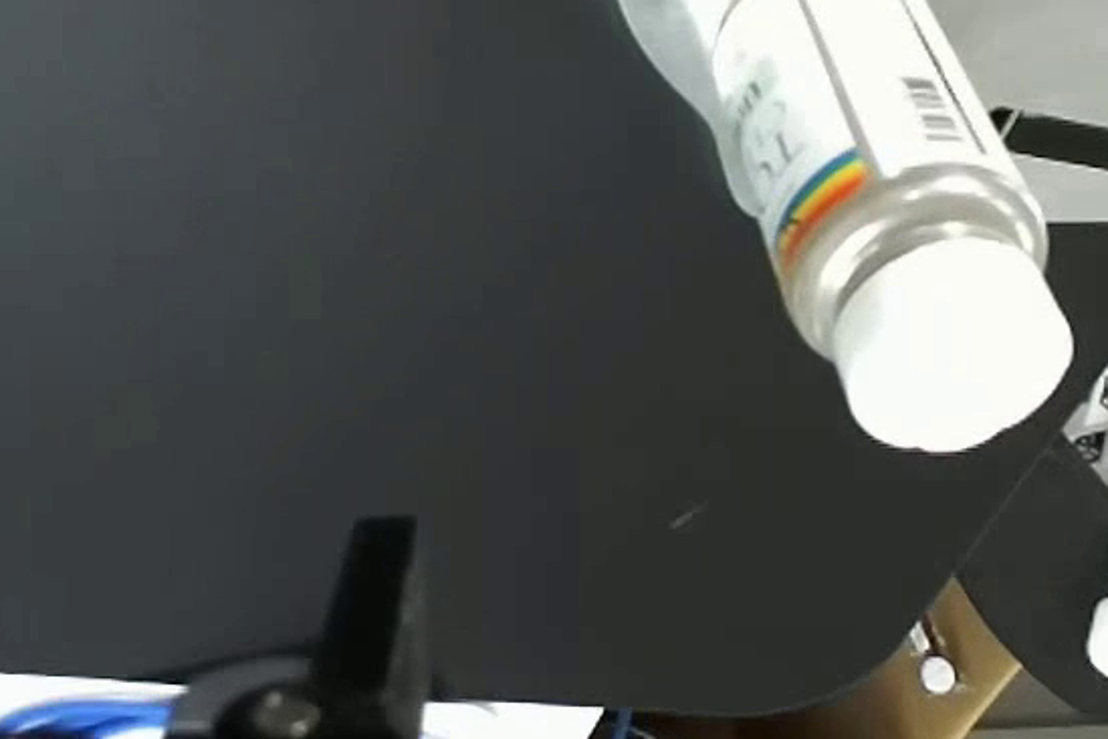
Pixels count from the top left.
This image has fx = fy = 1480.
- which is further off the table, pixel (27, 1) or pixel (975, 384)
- Pixel (975, 384)
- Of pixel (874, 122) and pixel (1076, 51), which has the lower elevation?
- Pixel (1076, 51)
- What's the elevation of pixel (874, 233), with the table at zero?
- Around 0.106 m
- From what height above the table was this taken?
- Around 0.307 m
